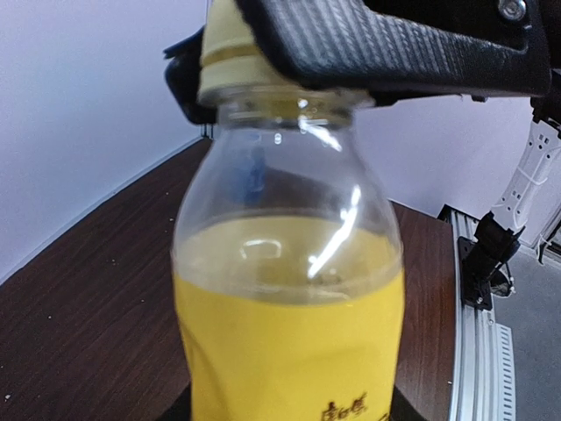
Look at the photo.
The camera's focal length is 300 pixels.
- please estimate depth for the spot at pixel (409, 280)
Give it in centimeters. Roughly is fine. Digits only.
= 49
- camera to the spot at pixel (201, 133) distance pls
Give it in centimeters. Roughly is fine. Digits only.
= 82
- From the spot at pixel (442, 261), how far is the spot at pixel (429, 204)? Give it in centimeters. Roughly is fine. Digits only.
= 23
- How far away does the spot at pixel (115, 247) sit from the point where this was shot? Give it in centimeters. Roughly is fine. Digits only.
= 45
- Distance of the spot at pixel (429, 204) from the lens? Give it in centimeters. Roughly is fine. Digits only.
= 72
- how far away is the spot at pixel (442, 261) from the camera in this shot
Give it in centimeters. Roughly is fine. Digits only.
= 54
